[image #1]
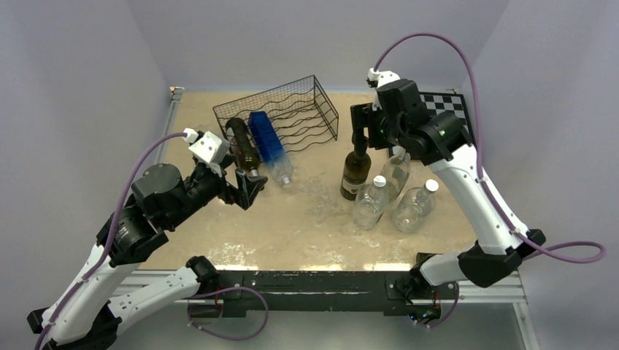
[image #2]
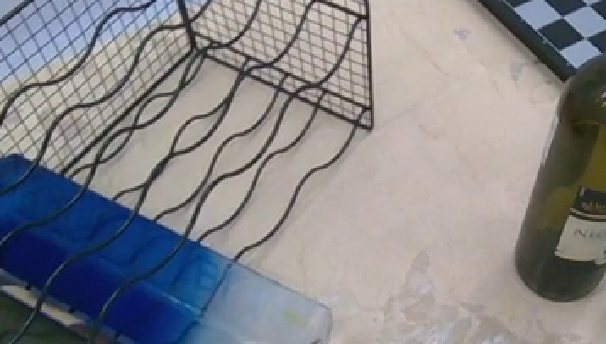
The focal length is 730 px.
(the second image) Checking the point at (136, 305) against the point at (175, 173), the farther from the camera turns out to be the point at (175, 173).
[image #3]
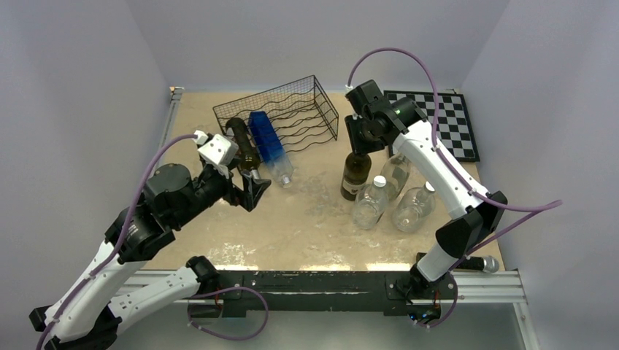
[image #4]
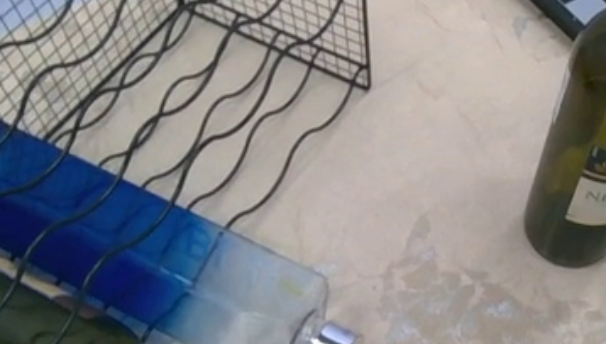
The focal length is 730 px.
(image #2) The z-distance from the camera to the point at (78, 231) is 21.0 in.
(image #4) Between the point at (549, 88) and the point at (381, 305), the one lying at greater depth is the point at (549, 88).
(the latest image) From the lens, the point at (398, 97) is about 25.0 in away.
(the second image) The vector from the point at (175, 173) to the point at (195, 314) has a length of 7.7 in.
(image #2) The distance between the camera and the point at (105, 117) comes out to 27.3 in.
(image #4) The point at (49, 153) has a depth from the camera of 21.8 in.
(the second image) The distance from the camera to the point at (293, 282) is 22.7 in.
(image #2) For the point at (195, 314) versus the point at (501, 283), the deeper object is the point at (501, 283).
